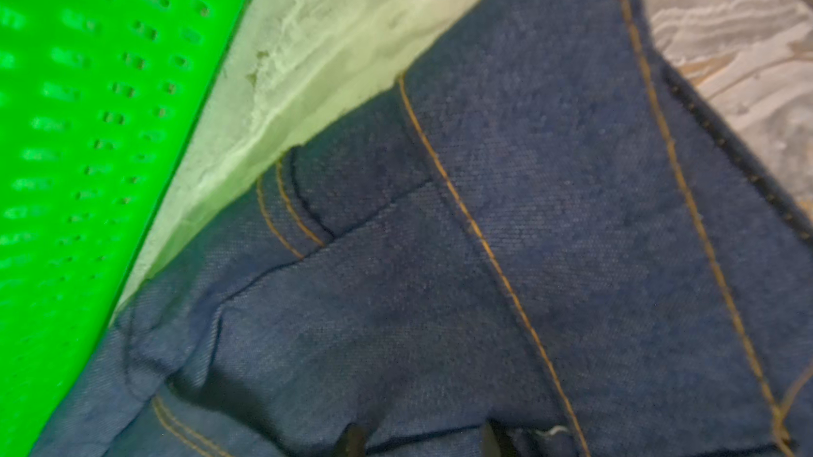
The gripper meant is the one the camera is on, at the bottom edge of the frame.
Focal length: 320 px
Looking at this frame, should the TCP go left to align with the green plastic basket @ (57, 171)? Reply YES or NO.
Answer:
YES.
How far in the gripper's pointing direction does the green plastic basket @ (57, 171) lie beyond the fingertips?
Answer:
21 mm.
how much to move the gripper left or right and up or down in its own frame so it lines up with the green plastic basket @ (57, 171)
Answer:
91 mm left, then 68 mm up.
